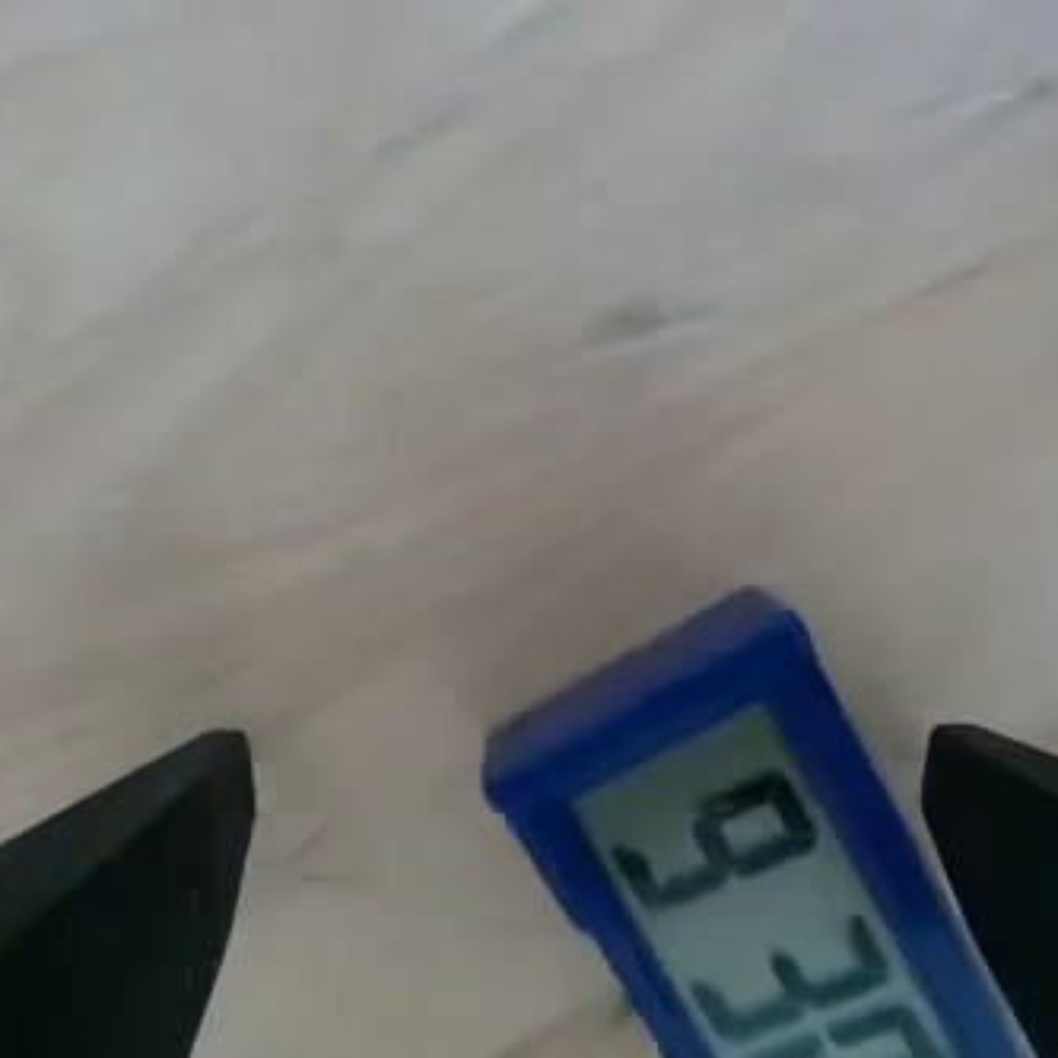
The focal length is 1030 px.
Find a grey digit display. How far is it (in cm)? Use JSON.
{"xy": [783, 891], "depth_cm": 11.0}
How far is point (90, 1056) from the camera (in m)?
0.074
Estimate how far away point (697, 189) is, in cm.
11.2
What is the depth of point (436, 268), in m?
0.113
